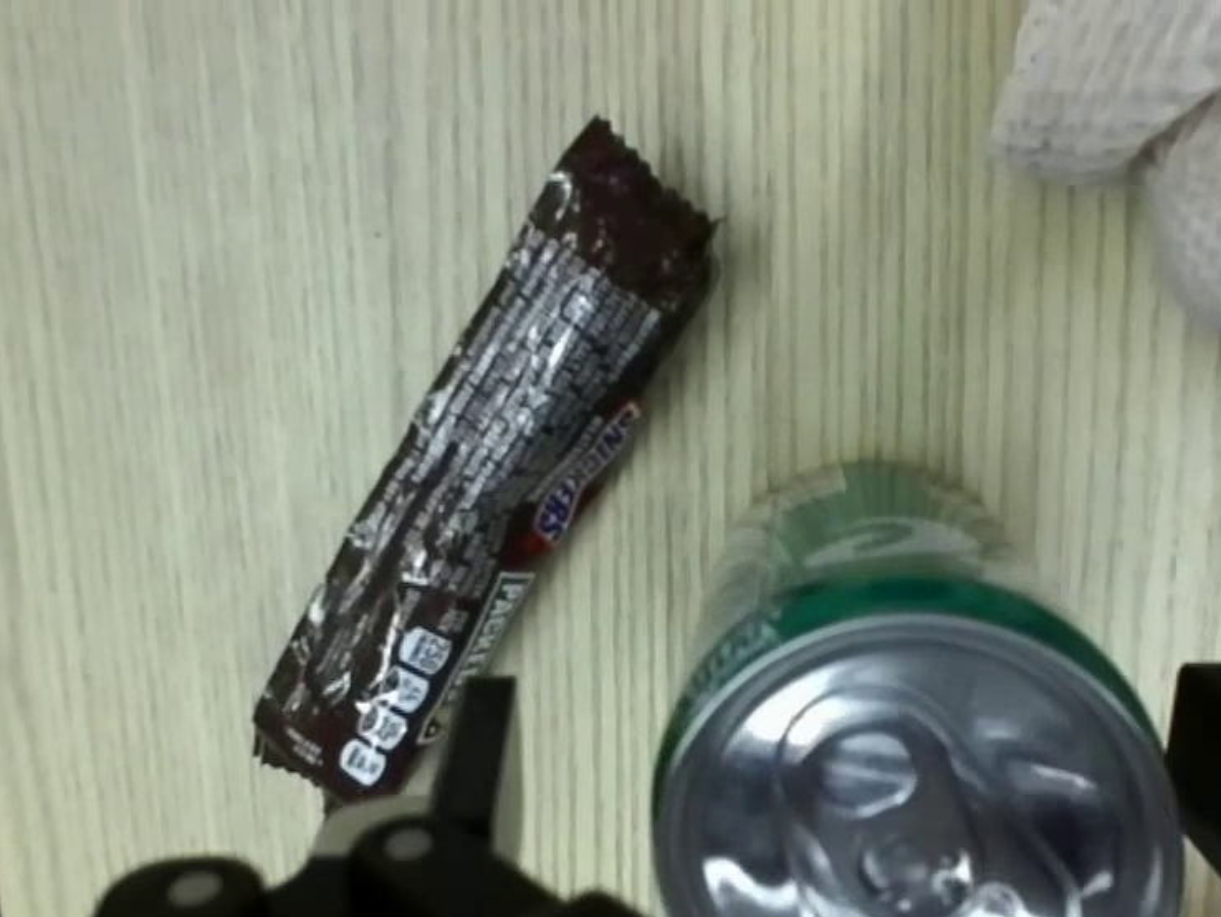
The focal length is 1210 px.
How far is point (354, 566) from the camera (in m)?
0.21
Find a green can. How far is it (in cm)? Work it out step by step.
Pixel: (919, 830)
Endpoints: (664, 739), (1142, 709)
Span in pixels = √((1142 − 664)² + (739 − 709)²) = 479 px
Physical span ≈ 4.8 cm
Distance = focal length × physical span ÷ span in pixels = 1210 × 4.8 ÷ 479 = 12.1 cm
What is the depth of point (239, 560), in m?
0.24
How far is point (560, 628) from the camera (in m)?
0.23
